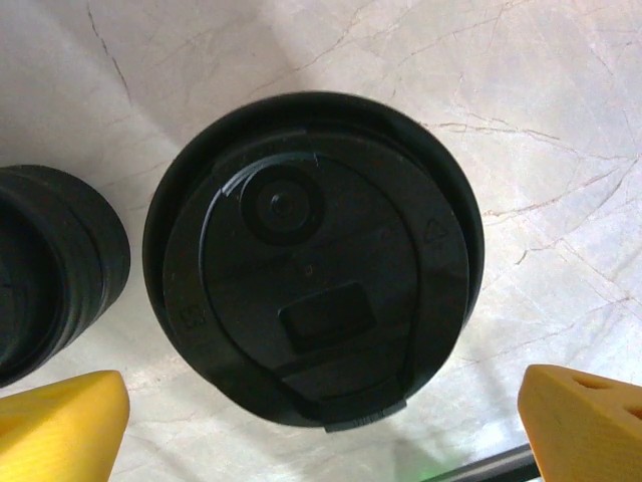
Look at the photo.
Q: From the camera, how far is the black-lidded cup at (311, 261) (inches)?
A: 3.6 inches
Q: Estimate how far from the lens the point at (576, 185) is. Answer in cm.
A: 21.2 centimetres
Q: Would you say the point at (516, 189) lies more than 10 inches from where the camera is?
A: no
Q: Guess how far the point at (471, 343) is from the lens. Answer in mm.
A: 238 millimetres
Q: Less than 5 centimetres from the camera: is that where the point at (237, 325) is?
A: no
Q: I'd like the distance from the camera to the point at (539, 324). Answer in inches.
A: 9.3 inches
